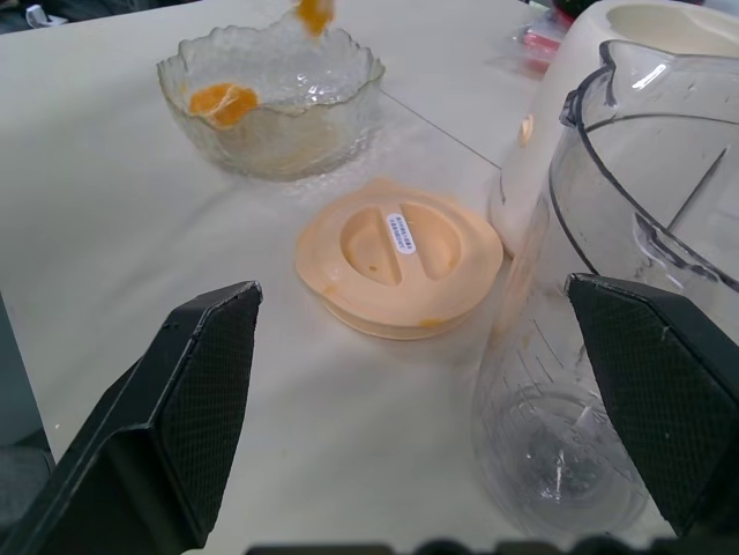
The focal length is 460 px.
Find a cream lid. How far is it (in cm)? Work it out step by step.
Location: (396, 259)
Endpoints: (314, 220), (478, 302)
Apparent span = sqrt((478 - 314)**2 + (302 - 220)**2) = 183 px
Actual span ~ 12.7 cm
Depth = focal length * actual span / apparent span = 460 * 12.7 / 183 = 31.9 cm
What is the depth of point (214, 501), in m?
0.072
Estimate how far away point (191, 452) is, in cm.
6.5
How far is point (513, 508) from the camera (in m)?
0.214
